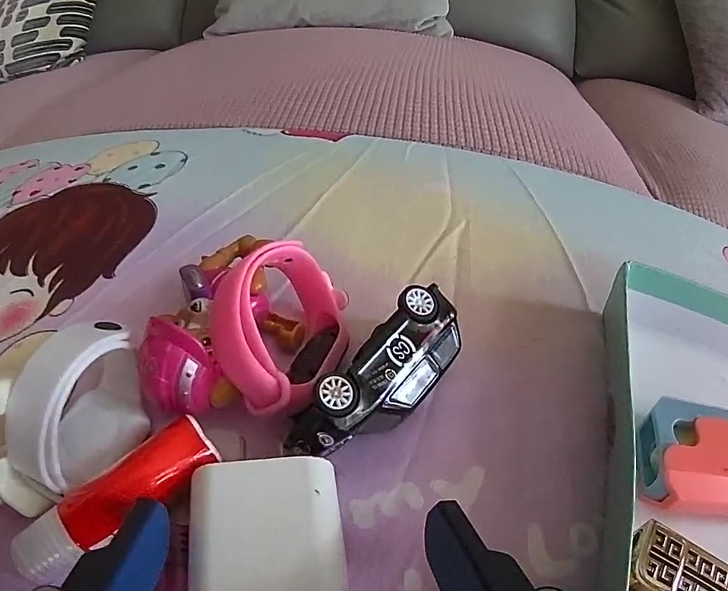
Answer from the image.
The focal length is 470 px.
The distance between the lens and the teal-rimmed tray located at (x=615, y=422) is 14.3cm.
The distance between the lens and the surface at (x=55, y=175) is 29.5cm.
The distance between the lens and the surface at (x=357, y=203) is 24.9cm.
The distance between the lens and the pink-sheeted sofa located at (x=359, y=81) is 44.2cm.
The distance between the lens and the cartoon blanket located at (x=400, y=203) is 25.0cm.
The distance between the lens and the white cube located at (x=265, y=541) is 10.1cm.
